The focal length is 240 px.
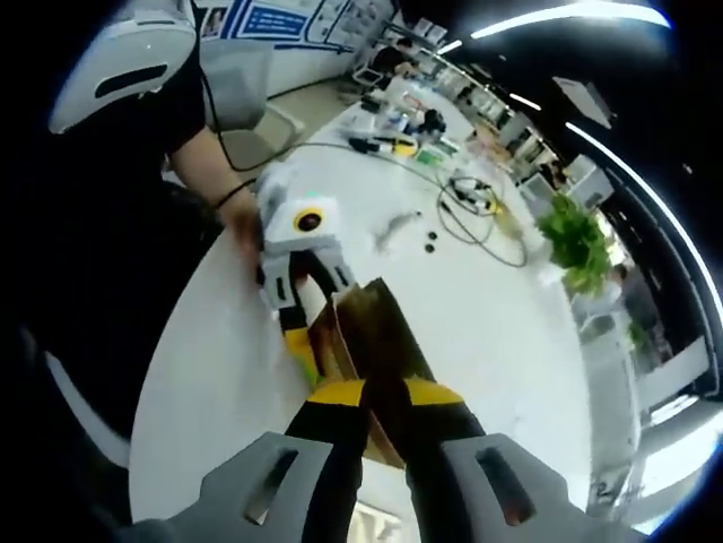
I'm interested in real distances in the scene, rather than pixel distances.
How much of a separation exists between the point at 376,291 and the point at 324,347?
62 mm

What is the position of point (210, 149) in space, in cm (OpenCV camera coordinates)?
(-27.0, -19.4, 27.3)

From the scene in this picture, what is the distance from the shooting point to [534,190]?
258.5 centimetres

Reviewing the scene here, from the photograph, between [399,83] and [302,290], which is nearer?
[302,290]

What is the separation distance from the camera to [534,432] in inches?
14.28

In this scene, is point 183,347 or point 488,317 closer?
point 183,347

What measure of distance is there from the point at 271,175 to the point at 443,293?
0.360 metres

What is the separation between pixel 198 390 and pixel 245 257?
18.6 cm

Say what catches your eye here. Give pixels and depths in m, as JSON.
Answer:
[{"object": "brown box", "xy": [379, 328], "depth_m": 0.142}, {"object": "green plant", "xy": [576, 238], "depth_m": 0.562}]

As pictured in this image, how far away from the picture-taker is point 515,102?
149.27 inches

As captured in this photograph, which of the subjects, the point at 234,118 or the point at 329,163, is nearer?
the point at 329,163

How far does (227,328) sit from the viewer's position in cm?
23.3

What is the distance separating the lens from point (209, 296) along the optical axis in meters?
0.239

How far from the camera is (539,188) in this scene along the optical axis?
2.525 metres

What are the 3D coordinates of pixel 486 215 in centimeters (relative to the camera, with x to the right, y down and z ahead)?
(37.3, -19.9, 77.2)

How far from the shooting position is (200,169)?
0.267m

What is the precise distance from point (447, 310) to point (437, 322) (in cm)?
4.2

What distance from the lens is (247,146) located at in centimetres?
93.0
